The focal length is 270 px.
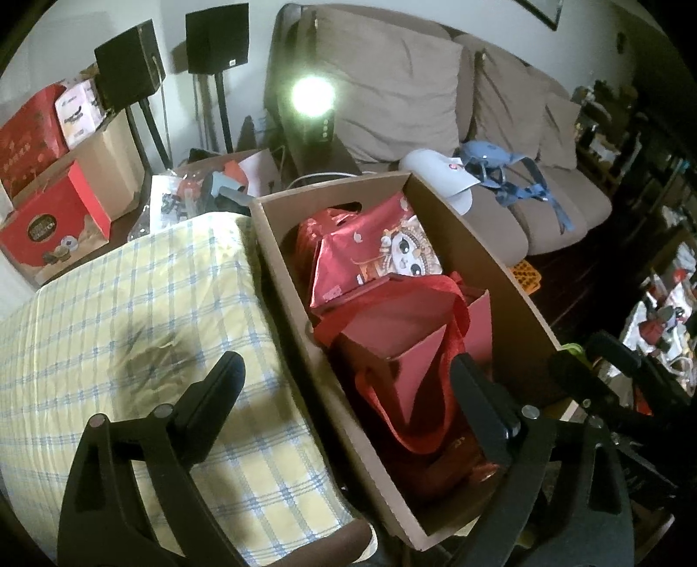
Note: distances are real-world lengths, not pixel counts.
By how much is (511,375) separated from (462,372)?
269 millimetres

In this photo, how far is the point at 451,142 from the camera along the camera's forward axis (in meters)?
0.813

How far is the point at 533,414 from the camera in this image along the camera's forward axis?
63 millimetres

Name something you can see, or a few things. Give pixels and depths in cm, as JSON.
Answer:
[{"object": "yellow-and-blue checked cloth", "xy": [144, 305], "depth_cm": 23.9}]

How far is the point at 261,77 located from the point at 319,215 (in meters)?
0.847

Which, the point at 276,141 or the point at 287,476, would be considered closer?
the point at 287,476

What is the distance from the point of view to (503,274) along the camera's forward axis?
27.5 cm

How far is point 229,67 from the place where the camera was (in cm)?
54.8

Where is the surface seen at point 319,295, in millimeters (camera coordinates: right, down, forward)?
(-26, 15, 264)

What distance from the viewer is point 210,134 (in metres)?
0.849

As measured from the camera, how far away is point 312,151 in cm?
47.5

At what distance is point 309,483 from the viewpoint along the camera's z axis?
0.168 metres

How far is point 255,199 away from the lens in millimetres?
299

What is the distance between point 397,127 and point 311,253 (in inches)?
24.03

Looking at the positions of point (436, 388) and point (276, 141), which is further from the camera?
point (276, 141)

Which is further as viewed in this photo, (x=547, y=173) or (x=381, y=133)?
(x=547, y=173)

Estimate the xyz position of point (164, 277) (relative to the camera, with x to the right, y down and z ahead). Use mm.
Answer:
(-212, -3, 262)

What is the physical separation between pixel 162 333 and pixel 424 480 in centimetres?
28.3
